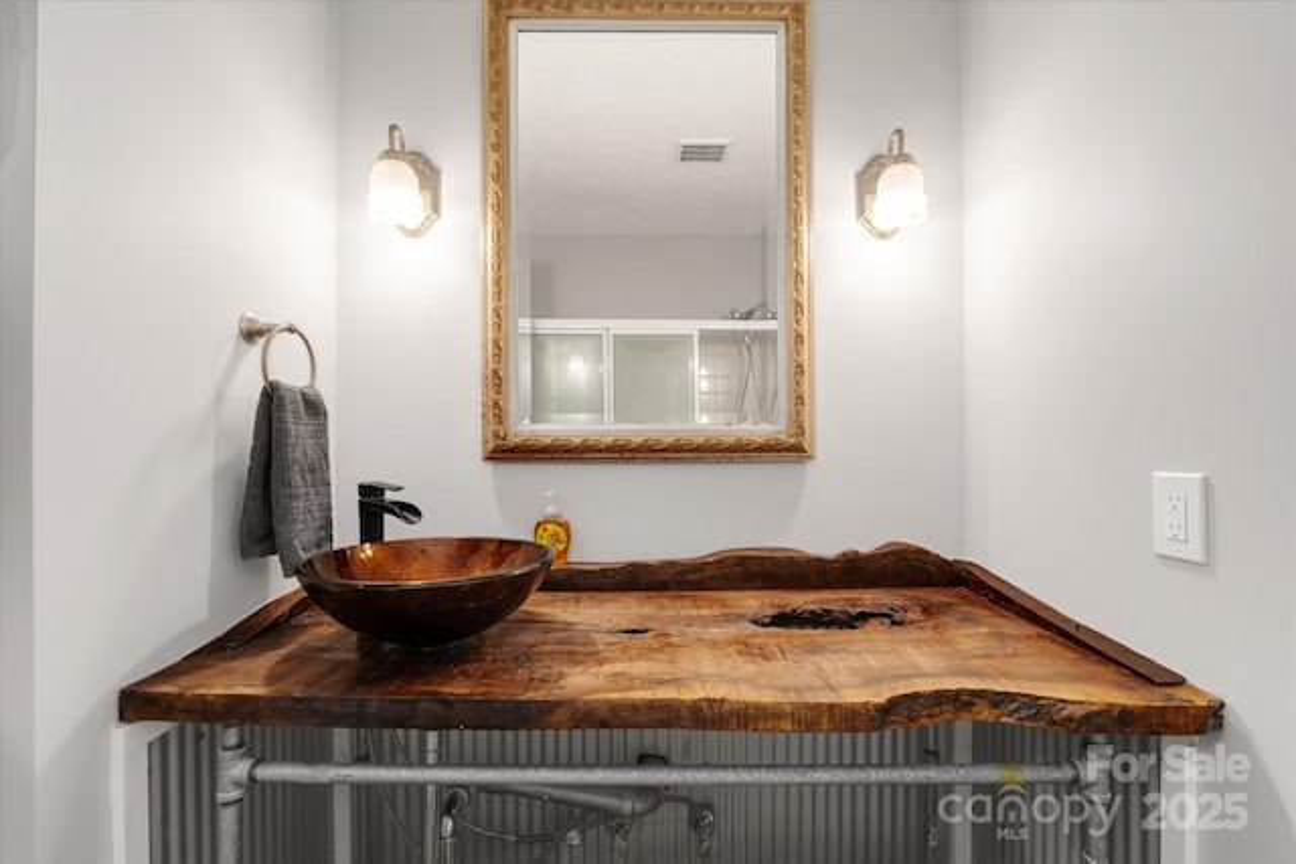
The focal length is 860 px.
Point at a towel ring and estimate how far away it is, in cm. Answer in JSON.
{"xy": [268, 336], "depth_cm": 147.2}
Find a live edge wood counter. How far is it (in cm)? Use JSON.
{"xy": [703, 658], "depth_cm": 130.1}
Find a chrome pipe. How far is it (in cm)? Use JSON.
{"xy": [657, 773], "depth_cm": 117.3}
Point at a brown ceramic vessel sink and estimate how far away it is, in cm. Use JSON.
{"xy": [424, 585], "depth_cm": 118.9}
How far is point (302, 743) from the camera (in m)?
1.669
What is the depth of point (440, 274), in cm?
181.5
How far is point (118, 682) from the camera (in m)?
1.152
